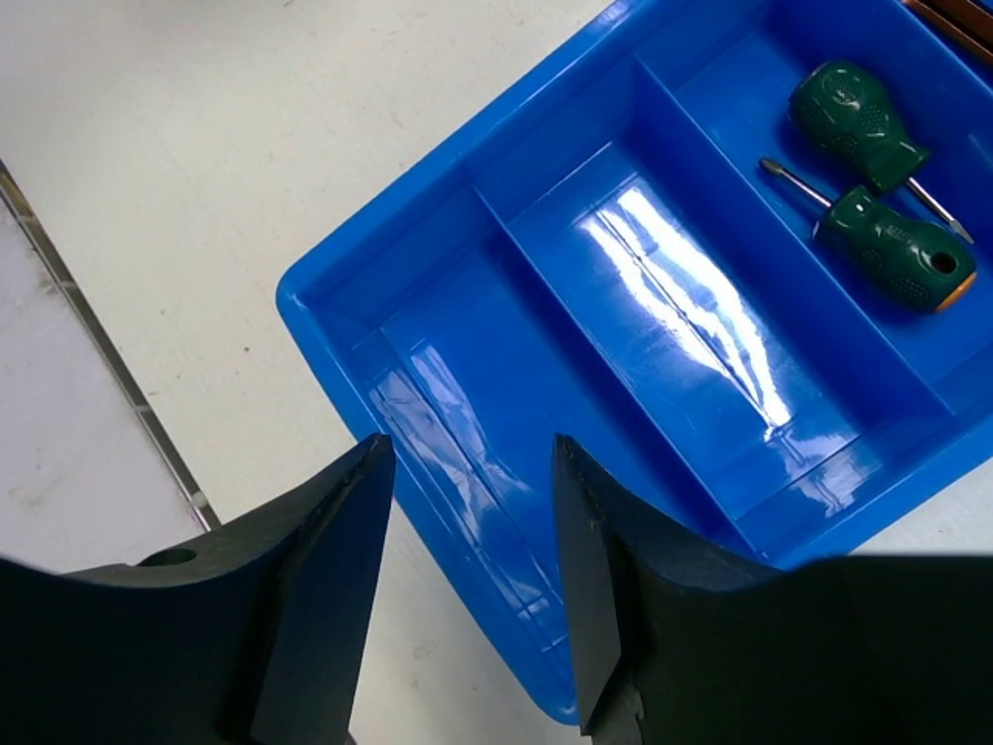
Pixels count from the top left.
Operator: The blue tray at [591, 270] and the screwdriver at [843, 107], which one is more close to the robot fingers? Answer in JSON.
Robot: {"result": "blue tray"}
